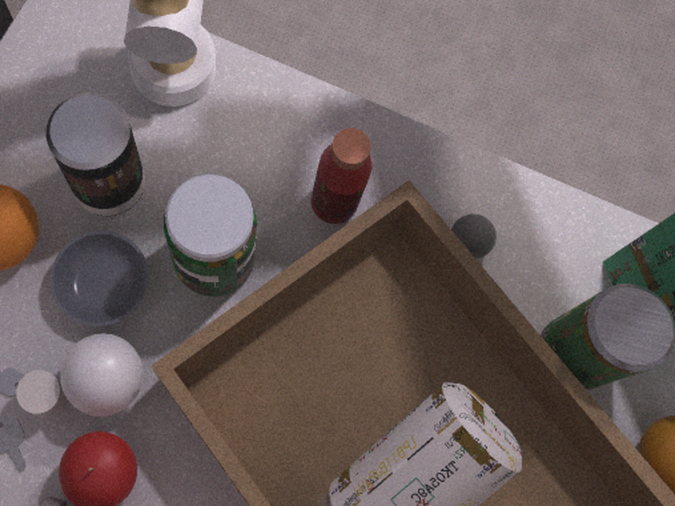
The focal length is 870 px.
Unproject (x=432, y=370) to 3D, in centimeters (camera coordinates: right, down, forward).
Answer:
(8.0, 10.1, 76.4)

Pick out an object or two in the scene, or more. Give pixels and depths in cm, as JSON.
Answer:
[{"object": "can", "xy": [96, 153], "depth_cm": 66.1}, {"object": "jar", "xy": [211, 235], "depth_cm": 65.3}, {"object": "ball", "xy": [475, 233], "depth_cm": 76.4}, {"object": "key", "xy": [4, 378], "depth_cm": 72.1}]

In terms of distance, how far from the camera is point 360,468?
63.6 centimetres

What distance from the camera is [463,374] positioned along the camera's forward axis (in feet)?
2.512

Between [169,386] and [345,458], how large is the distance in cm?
16.7

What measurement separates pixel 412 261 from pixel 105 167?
28.5cm

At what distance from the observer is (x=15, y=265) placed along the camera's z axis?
730mm

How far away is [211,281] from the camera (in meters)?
0.707

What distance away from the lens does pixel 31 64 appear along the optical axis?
807 mm

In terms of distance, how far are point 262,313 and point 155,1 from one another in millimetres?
266

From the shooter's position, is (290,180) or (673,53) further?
(673,53)

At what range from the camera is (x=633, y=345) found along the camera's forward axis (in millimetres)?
664

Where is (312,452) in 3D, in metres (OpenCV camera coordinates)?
(-0.022, 0.166, 0.733)

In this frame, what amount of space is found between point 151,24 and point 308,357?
1.008ft

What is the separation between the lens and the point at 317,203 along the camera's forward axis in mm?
768

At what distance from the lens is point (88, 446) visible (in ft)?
2.188
